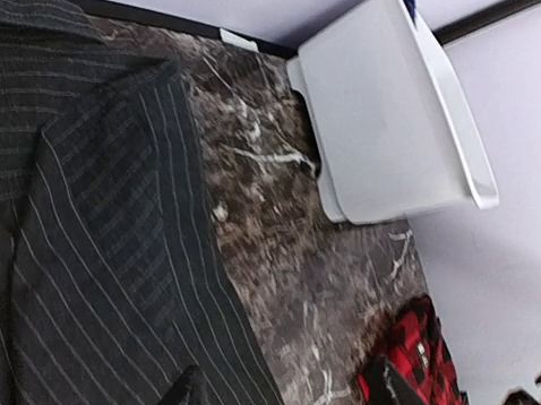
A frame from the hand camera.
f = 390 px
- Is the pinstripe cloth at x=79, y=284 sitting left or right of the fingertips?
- That's left.
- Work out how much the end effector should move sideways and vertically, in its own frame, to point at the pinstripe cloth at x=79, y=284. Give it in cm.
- Move the gripper 10.9 centimetres to the left and 3.9 centimetres down.
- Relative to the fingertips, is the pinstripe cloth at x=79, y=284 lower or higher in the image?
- The pinstripe cloth at x=79, y=284 is higher in the image.
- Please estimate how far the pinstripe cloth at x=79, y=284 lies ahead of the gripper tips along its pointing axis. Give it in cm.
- 7.9 centimetres along the approach axis.
